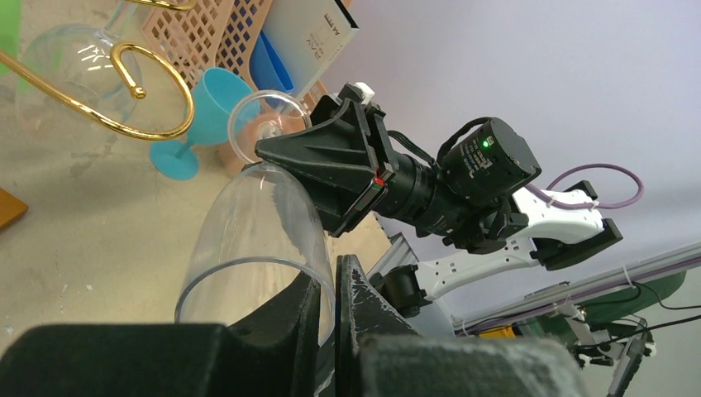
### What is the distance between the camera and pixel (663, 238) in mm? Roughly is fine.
702 millimetres.

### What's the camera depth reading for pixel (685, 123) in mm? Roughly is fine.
635 millimetres.

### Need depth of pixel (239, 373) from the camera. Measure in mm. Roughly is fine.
39 millimetres.

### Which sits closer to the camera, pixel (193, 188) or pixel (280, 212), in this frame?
Pixel (280, 212).

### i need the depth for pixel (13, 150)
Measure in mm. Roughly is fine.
396 millimetres.

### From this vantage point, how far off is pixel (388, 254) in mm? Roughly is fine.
887 millimetres.

